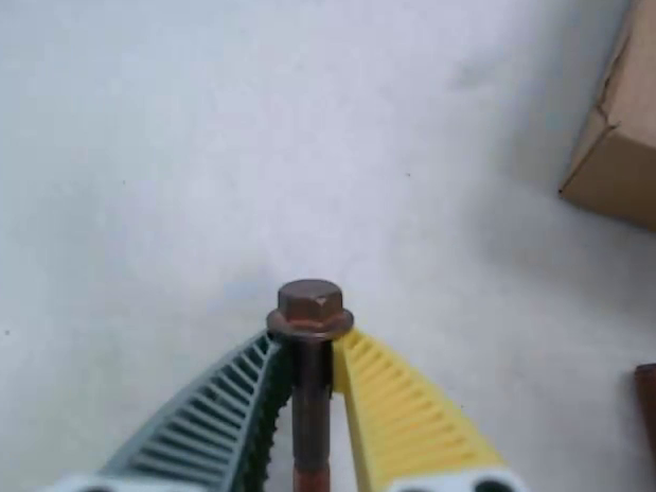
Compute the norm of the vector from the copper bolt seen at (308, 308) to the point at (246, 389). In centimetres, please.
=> 2.4 cm.
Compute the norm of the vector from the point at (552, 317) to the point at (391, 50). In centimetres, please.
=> 12.9 cm.
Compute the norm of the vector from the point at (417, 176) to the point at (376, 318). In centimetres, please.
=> 5.8 cm.
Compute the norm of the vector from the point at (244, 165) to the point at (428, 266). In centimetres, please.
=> 8.6 cm.
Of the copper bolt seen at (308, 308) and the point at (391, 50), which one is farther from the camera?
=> The point at (391, 50).
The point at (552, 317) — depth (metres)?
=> 0.161 m.
